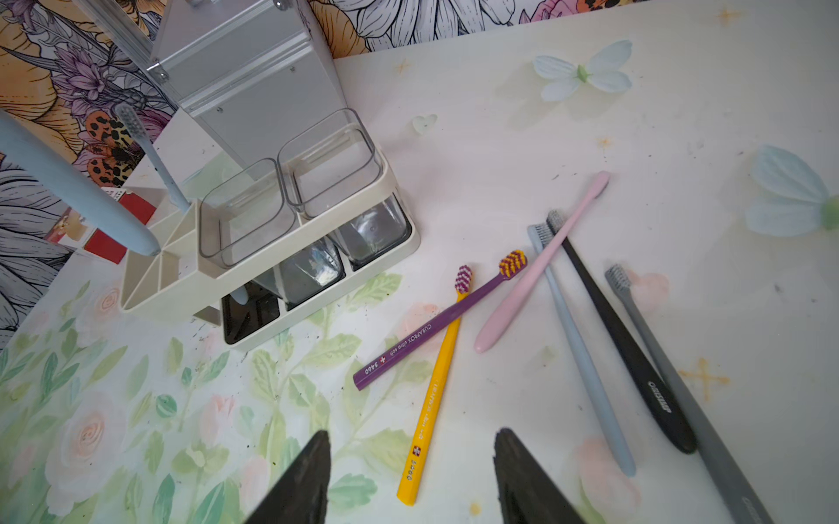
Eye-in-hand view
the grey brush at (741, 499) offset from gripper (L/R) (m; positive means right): +0.188
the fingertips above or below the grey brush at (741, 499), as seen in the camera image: above
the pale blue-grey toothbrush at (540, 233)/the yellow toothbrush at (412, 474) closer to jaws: yellow toothbrush
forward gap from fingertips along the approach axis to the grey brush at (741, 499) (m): 0.035
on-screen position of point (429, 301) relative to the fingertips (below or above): above
